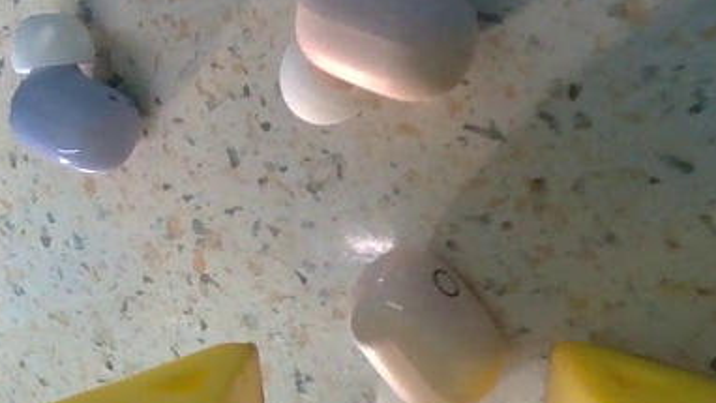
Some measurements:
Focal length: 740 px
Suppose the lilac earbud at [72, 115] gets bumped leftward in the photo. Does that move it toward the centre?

No

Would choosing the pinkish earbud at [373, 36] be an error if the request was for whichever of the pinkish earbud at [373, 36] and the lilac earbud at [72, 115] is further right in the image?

No

